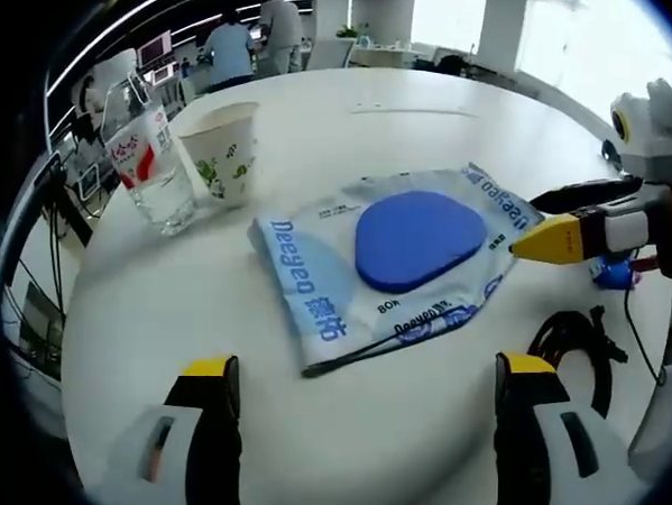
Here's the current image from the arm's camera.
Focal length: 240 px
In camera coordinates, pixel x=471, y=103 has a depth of four hundred forty-two millimetres.
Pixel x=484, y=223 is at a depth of one hundred sixty-four millimetres.
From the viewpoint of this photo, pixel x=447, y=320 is one hundred twenty-four millimetres away.
